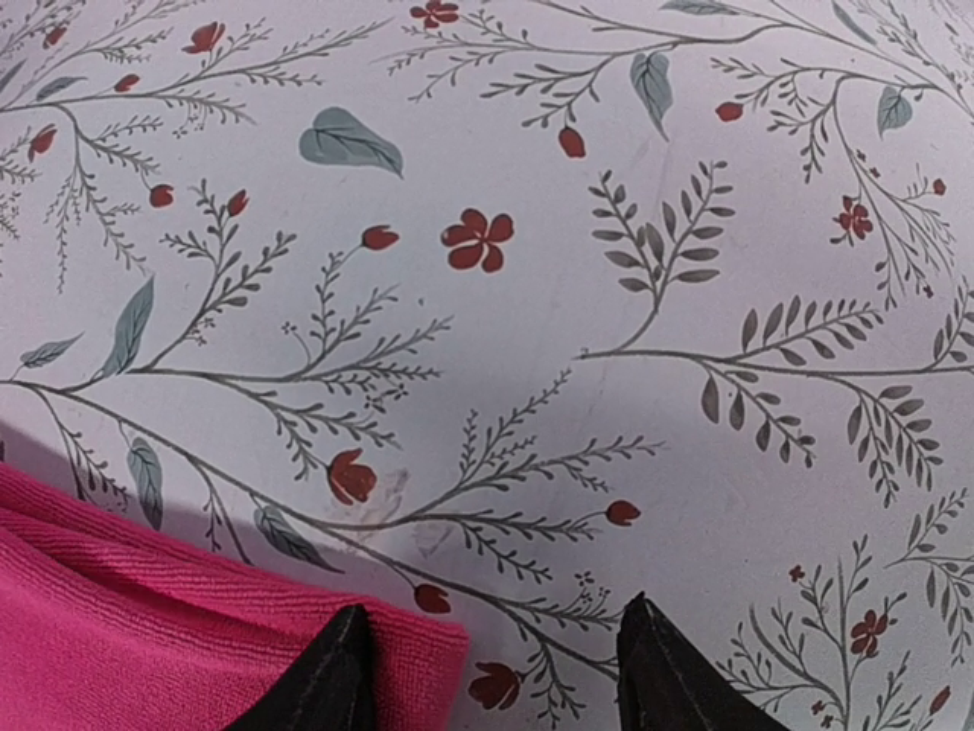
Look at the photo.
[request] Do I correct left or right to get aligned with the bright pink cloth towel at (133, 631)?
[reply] Left.
